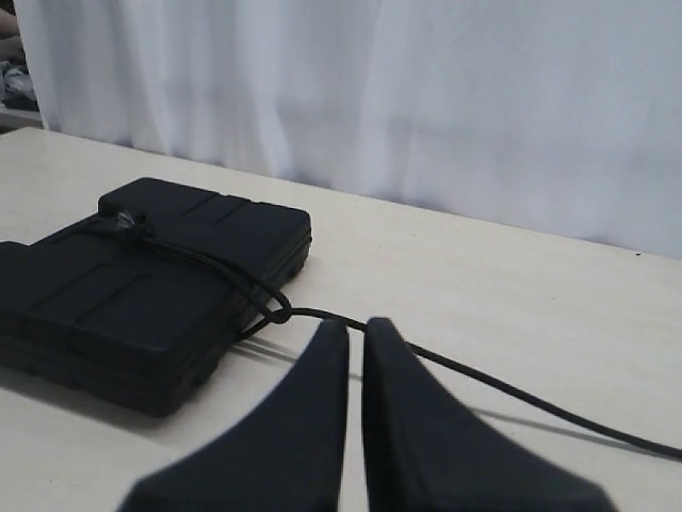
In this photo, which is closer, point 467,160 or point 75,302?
point 75,302

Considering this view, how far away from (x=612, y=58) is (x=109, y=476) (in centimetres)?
63.0

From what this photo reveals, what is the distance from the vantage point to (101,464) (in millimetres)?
335

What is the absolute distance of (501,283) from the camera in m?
0.576

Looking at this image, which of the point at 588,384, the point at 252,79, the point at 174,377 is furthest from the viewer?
the point at 252,79

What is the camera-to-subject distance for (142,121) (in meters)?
0.834

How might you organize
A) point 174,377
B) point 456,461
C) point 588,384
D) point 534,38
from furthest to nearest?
point 534,38 → point 588,384 → point 174,377 → point 456,461

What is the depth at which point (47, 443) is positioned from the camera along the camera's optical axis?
1.137 ft

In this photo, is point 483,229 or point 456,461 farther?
point 483,229

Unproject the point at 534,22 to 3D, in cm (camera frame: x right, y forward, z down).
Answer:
(22.3, 60.9, -24.3)

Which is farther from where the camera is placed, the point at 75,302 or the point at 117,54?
the point at 117,54

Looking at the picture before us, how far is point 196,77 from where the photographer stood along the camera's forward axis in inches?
30.80

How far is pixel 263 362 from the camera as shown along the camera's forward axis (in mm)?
431

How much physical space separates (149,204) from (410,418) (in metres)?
0.515

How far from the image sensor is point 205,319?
0.383 meters

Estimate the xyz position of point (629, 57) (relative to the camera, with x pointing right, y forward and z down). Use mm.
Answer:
(323, 592, -198)

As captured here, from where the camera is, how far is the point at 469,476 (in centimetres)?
6.1

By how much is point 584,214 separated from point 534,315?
0.224 meters

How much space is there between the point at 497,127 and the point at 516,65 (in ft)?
0.250

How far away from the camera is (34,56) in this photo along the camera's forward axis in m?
0.844

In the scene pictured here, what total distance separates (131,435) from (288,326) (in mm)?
159

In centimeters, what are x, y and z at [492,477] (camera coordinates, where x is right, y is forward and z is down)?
(1.7, 6.0, 2.8)

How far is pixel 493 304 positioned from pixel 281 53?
44.0 cm
